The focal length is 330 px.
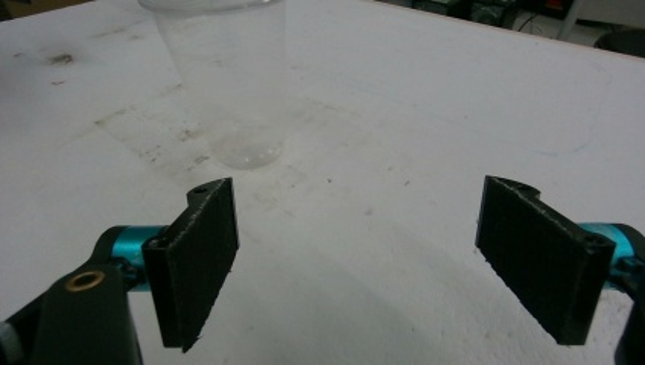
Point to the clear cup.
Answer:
(228, 84)

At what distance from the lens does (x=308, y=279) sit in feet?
0.490

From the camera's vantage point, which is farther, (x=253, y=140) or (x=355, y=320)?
(x=253, y=140)

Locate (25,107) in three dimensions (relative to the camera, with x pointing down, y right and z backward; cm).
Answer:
(-5.9, -23.4, -25.8)

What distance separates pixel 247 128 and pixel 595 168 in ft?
0.690

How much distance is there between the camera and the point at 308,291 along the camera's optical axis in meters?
0.145

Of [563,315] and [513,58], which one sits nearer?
[563,315]

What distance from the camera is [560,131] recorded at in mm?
227

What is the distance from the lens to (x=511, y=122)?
235 millimetres

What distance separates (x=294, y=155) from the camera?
0.692 ft

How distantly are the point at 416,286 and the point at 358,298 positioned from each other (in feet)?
0.087

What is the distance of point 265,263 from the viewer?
0.155 m

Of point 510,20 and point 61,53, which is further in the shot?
point 510,20

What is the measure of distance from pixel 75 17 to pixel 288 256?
1.500ft

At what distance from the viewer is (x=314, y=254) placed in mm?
158

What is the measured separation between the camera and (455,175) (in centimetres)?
19.6

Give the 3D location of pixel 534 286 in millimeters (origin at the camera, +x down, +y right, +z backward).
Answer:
(25, 51, -79)

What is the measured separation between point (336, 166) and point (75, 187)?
154 millimetres
